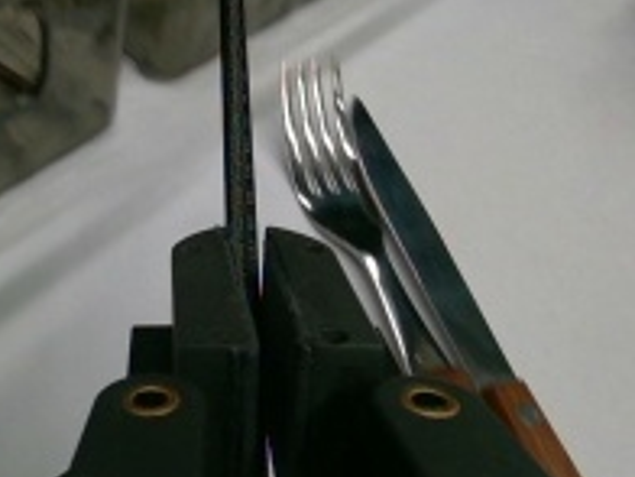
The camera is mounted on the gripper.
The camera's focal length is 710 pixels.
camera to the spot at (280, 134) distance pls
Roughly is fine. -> 24 centimeters.
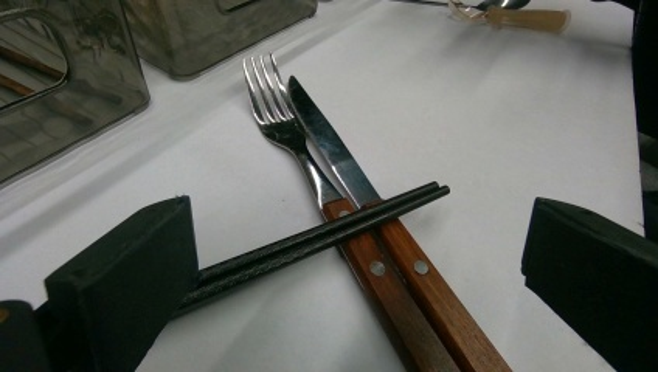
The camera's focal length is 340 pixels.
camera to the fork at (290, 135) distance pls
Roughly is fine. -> 18 centimeters.
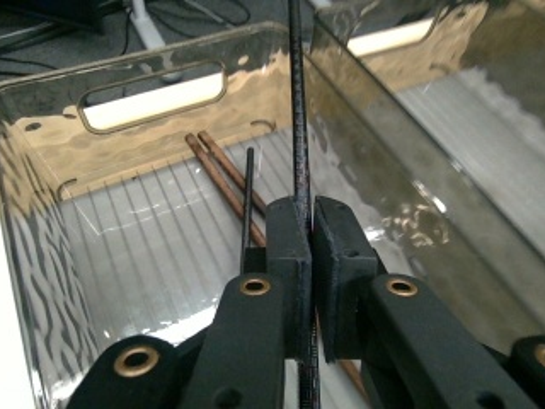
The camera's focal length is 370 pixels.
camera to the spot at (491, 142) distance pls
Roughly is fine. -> 28 centimeters.
